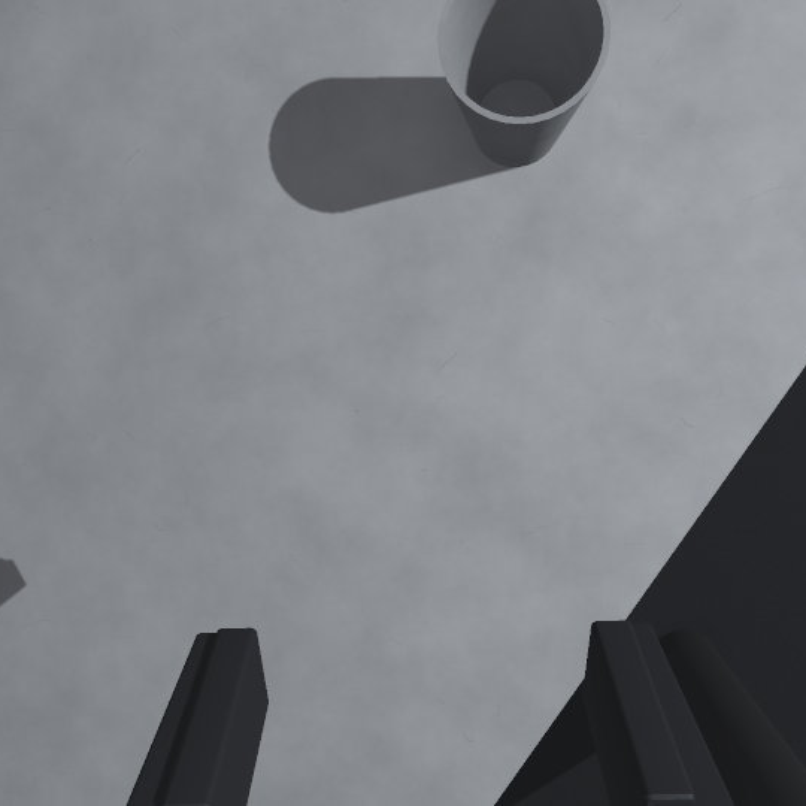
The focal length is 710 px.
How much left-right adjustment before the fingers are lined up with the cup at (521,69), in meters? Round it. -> right 0.06 meters
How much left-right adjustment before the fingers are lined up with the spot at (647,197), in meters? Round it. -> right 0.14 meters
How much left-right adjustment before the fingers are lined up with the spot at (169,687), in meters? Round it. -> left 0.17 meters
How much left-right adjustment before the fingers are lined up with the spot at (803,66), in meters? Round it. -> right 0.22 meters
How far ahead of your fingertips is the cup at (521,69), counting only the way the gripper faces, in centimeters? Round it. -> 36 centimeters
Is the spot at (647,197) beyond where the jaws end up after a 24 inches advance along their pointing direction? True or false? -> false
